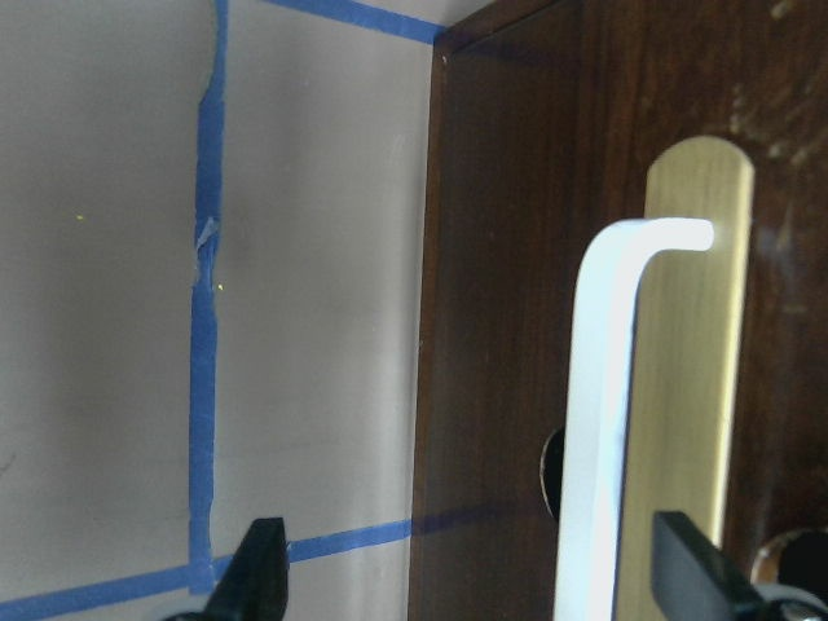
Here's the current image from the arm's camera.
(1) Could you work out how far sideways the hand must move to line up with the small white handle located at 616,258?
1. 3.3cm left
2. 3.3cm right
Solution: 2
